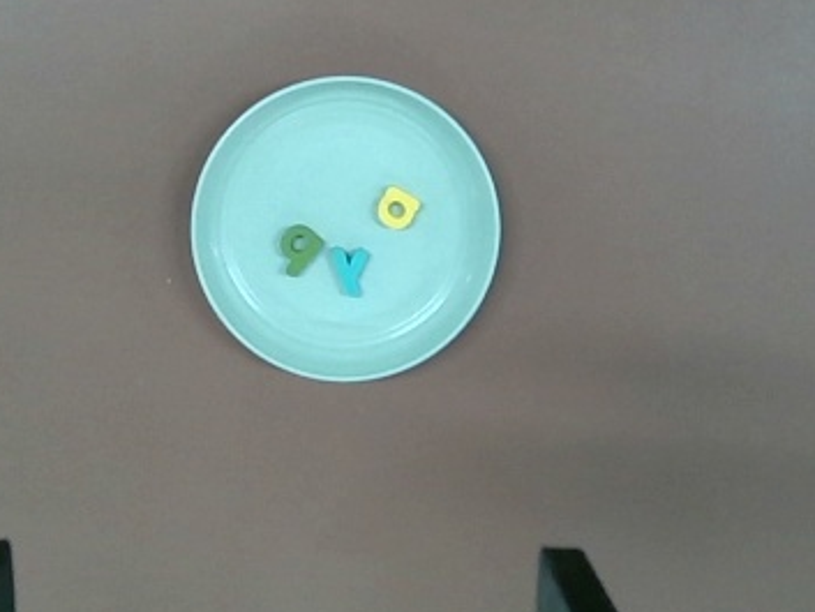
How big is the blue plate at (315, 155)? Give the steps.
Actual size ~ 19.8 cm
Edge pixels: (192, 228), (499, 228)
Size in the image = 499 - 192 = 307 px
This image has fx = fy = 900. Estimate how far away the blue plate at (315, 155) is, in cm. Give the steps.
Depth = focal length * actual size / size in the image = 900 * 19.8 / 307 = 58.0 cm
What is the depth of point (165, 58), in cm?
58.0
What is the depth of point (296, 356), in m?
0.597
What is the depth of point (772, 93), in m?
0.580
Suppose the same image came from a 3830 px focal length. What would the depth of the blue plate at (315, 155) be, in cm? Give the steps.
Depth = focal length * actual size / size in the image = 3830 * 19.8 / 307 = 247.0 cm
